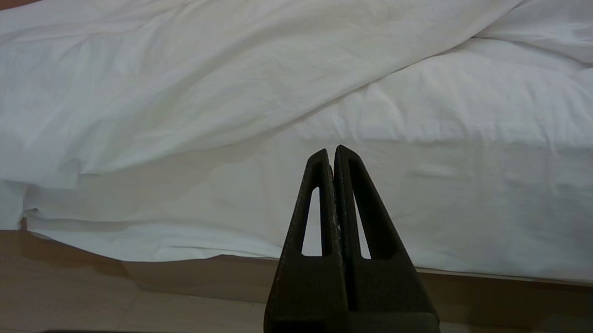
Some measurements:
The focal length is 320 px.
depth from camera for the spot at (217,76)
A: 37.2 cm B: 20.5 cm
A
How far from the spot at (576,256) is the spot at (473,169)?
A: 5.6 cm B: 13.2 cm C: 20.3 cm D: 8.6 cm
C
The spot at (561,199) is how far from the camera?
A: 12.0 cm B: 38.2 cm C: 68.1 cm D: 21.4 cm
B
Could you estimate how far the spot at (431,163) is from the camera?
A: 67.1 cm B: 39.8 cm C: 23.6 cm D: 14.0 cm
B
